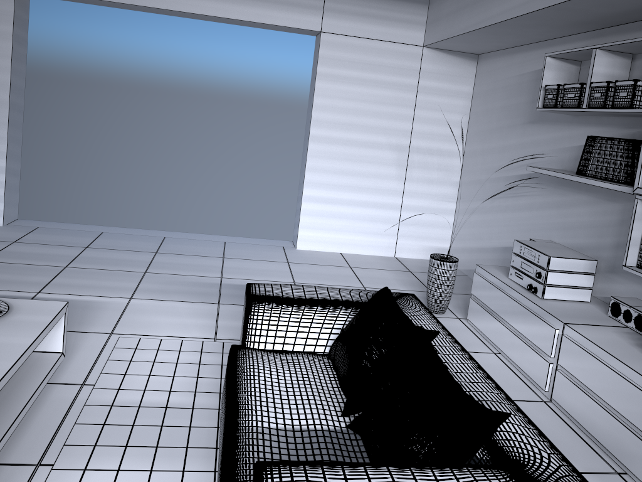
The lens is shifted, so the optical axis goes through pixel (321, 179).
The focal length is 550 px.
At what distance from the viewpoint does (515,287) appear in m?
3.61

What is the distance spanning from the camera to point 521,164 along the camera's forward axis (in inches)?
184

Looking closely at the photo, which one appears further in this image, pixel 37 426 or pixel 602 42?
pixel 602 42

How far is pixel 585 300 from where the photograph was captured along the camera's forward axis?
3.42m

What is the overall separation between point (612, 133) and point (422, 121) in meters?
2.35

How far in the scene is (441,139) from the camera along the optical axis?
5819 mm

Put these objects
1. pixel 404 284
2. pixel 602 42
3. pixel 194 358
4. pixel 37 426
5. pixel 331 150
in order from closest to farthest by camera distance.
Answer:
pixel 37 426 < pixel 194 358 < pixel 602 42 < pixel 404 284 < pixel 331 150

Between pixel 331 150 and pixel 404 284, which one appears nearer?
pixel 404 284

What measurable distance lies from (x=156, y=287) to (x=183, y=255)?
37.3 inches

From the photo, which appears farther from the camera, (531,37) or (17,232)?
(17,232)

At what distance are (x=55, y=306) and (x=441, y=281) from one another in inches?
105

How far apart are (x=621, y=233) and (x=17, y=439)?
337cm

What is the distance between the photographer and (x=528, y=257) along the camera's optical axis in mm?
3569

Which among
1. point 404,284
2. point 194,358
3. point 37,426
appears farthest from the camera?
point 404,284

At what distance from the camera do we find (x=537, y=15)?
3.63 meters

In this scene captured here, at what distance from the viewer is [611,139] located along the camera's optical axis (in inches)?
128

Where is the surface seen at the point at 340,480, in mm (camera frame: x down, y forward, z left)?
(726, 1334, -48)

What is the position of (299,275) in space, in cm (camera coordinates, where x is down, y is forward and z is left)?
(84, 485, 19)

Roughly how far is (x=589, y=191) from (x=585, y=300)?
77 centimetres

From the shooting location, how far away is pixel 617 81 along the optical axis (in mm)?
3160

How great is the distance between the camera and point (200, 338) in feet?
10.9

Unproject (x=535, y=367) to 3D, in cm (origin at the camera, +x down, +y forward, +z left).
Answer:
(108, 319, -124)

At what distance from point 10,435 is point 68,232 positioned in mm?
3589
